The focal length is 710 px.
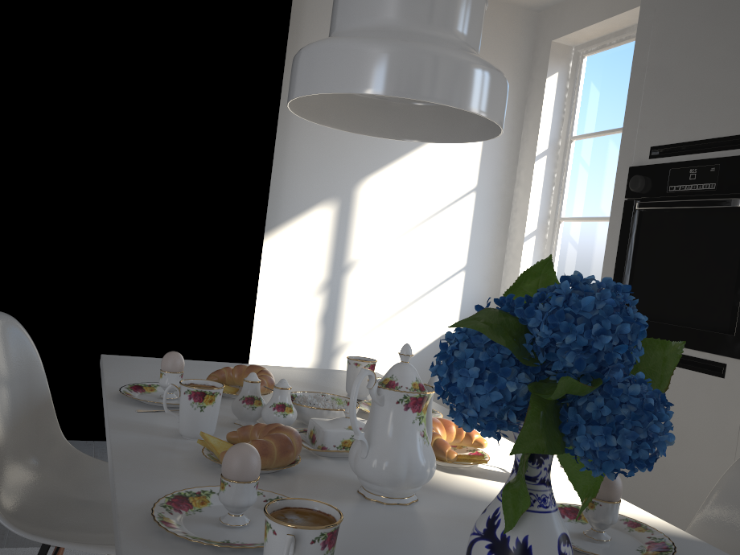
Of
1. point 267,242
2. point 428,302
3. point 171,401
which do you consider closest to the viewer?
point 171,401

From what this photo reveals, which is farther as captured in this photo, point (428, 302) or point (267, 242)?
point (428, 302)

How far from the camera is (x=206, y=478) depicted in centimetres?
103

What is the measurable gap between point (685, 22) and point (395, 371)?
2.04m

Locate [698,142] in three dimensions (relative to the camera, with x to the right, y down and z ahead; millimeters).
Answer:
(1074, -440, 2355)

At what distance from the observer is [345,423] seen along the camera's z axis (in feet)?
4.09

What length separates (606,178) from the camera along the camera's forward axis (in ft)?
12.5

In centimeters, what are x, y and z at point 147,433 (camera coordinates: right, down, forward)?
(-38, 27, 122)

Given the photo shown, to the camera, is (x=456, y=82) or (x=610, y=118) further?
(x=610, y=118)

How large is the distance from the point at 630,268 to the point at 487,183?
1.73 m

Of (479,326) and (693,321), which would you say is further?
(693,321)

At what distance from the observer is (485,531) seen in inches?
28.1

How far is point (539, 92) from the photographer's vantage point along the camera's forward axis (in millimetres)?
4151

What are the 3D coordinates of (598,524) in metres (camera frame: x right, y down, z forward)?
(0.31, 0.34, 0.97)

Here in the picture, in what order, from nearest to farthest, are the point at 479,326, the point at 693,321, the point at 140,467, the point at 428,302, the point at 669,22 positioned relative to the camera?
the point at 479,326
the point at 140,467
the point at 693,321
the point at 669,22
the point at 428,302

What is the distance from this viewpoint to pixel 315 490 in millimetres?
1039

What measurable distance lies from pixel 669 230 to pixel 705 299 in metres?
0.29

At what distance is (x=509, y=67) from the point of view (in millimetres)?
4206

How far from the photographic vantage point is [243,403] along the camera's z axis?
1.34 metres

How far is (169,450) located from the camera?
1141mm

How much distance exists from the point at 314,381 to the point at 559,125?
2.81 m

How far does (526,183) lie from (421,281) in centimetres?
84

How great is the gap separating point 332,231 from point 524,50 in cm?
160
